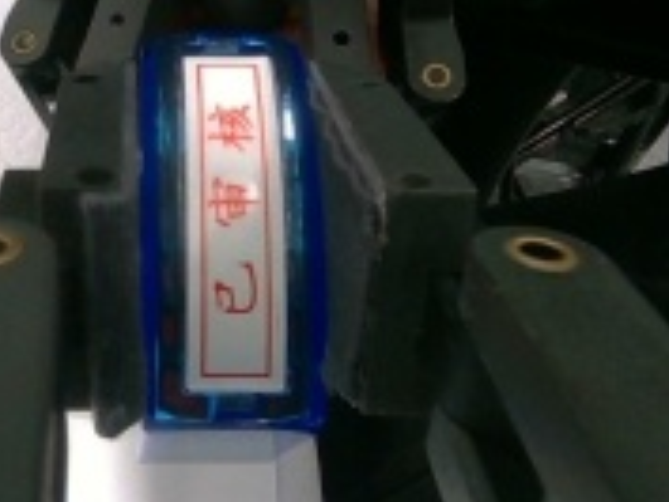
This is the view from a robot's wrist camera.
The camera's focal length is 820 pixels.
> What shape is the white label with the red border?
A long, narrow rectangle
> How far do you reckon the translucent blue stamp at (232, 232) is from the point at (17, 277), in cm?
About 3.1 centimetres
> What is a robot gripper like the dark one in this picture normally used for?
It is normally used for grasping, holding and moving objects.
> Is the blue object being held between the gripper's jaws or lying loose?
It is being held between the gripper's two jaws.
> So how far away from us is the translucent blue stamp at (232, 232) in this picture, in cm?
About 9.7 centimetres
